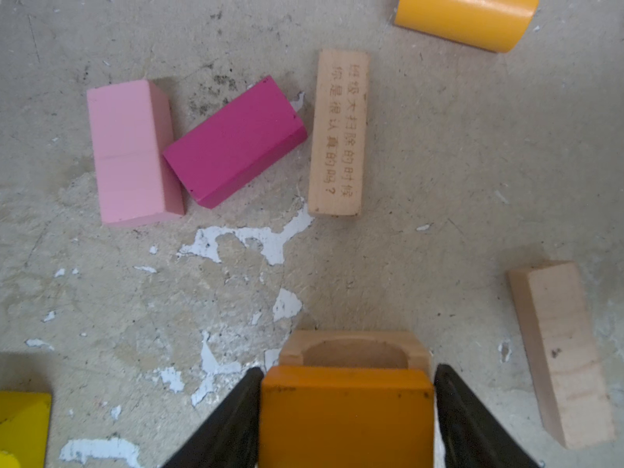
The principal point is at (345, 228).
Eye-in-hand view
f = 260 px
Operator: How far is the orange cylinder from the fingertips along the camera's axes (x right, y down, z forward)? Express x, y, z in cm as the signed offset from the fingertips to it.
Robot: (6.7, -14.3, 3.0)
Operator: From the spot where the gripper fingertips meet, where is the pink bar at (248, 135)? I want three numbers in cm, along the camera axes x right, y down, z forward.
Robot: (-4.5, -9.2, 2.7)
